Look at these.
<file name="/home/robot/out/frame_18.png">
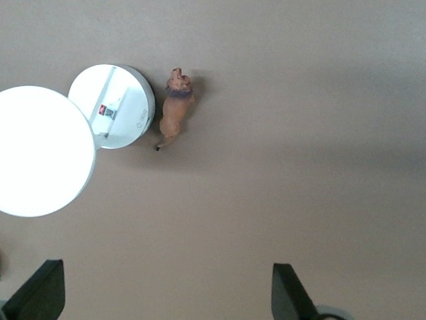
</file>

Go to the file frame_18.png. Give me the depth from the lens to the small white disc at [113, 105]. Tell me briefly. That's 487 mm.
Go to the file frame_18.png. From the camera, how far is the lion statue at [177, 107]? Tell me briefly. Approximately 443 mm.
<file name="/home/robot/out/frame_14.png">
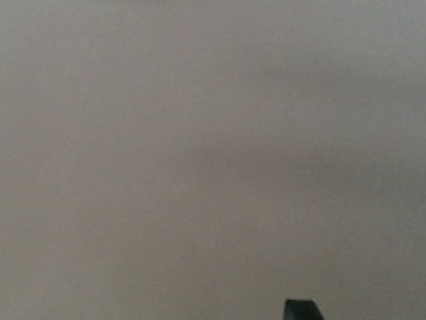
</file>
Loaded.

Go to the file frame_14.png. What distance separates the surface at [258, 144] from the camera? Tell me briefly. Estimated at 647 mm.
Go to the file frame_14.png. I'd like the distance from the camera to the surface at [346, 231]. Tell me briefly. 689 mm from the camera.
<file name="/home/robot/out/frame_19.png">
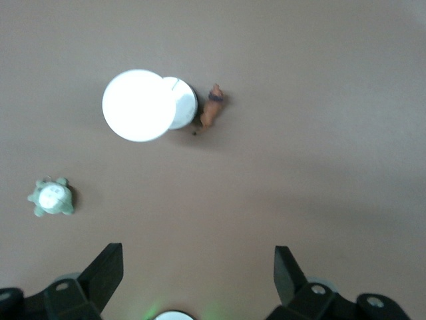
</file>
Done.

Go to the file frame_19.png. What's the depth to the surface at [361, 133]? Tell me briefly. That's 606 mm.
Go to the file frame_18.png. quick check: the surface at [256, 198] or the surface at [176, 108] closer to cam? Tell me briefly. the surface at [176, 108]
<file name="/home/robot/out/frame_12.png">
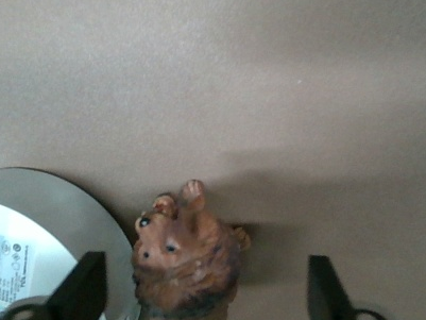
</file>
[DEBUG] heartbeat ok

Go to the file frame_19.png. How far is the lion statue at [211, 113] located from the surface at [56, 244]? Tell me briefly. Roughly 580 mm in a straight line.
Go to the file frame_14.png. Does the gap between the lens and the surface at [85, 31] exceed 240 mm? yes
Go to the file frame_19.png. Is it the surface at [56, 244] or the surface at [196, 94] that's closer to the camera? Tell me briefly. Pretty sure it's the surface at [196, 94].
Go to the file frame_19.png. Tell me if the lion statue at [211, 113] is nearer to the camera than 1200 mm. yes
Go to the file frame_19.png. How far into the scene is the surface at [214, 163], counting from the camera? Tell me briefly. 648 mm, roughly.
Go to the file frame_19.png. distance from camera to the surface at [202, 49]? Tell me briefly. Close to 604 mm.
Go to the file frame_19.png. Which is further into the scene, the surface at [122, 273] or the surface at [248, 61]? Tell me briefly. The surface at [248, 61], it's more distant.
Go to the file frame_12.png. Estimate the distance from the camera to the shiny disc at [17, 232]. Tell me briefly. Its depth is about 178 mm.
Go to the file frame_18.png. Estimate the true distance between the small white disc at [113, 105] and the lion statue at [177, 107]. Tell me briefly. My estimate is 105 mm.
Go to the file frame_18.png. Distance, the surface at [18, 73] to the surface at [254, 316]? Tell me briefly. The distance is about 535 mm.
